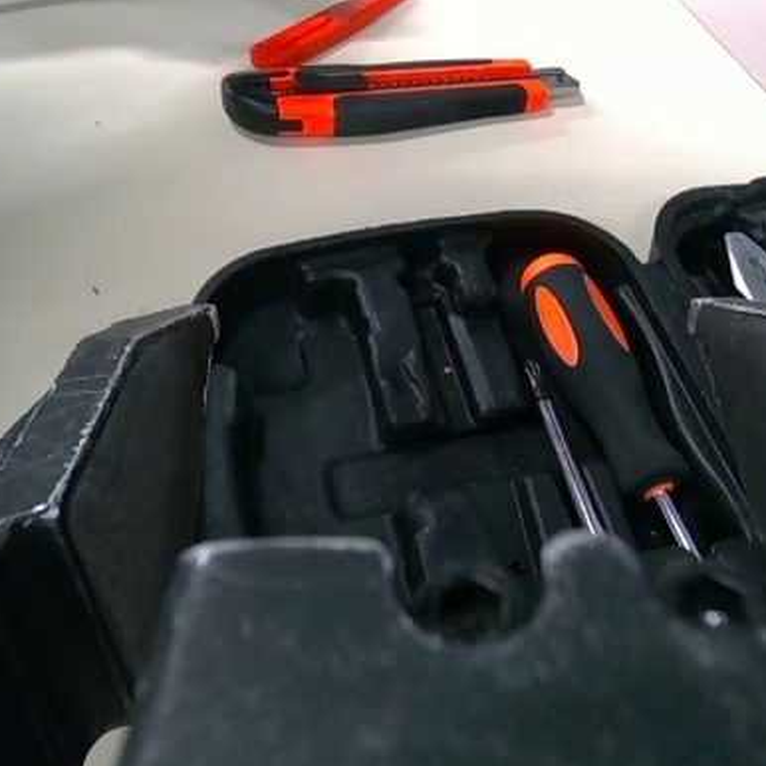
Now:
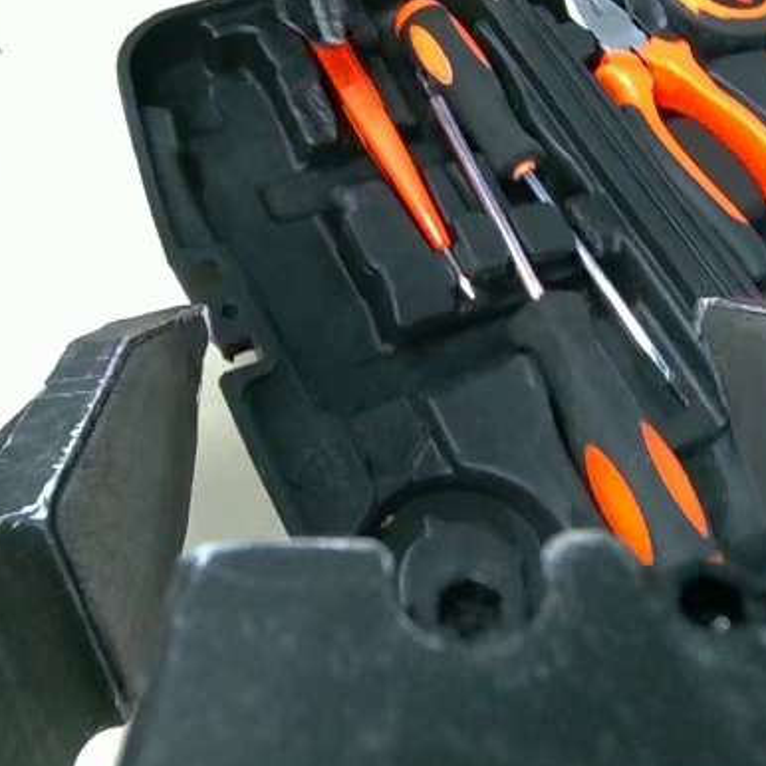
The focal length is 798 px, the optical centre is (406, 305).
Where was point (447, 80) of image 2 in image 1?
[572, 360]
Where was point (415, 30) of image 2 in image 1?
[541, 293]
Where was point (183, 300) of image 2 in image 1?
hidden
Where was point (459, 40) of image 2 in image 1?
[592, 310]
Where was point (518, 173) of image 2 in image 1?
[650, 494]
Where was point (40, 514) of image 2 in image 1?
on the gripper
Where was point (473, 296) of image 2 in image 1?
hidden
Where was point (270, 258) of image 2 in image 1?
hidden
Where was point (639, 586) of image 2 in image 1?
on the gripper
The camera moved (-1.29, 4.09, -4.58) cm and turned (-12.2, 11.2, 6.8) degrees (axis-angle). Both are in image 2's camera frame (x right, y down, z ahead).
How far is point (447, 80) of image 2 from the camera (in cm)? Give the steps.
Match in image 1: (572, 360)
Lens distortion: small
With the camera's turn undone = (572, 360) rotated by (12.2, -11.2, -6.8) degrees = (409, 179)
Disparity in y = 179 - 80 = 99 px
Pixels from centre = 179 - 305 = -126 px
Depth = (focal length · move down - pixels from centre · move ahead) / disparity = (798 · 4.09 - (-126) · (-4.58)) / 99 = (3263.82 - 577.08) / 99 = 2686.74 / 99 = 27.1 cm
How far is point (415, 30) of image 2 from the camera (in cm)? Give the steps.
Match in image 1: (541, 293)
Lens distortion: small
With the camera's turn undone = (541, 293) rotated by (12.2, -11.2, -6.8) degrees = (372, 114)
Disparity in y = 114 - 30 = 84 px
Pixels from centre = 114 - 305 = -191 px
Depth = (focal length · move down - pixels from centre · move ahead) / disparity = (798 · 4.09 - (-191) · (-4.58)) / 84 = (3263.82 - 874.78) / 84 = 2389.04 / 84 = 28.4 cm
